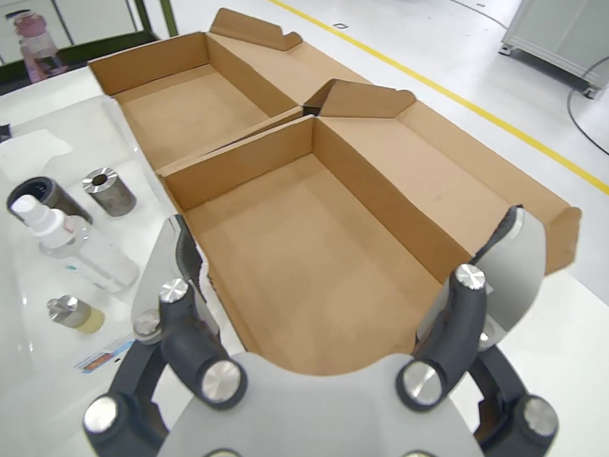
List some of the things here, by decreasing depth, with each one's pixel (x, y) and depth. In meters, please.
1. open cardboard box: [194, 95]; 0.492 m
2. open cardboard box: [327, 240]; 0.339 m
3. silver metal cylinder: [104, 185]; 0.301 m
4. black metal cylinder: [46, 190]; 0.281 m
5. silver metal cylinder: [69, 311]; 0.226 m
6. clear spray bottle: [82, 249]; 0.224 m

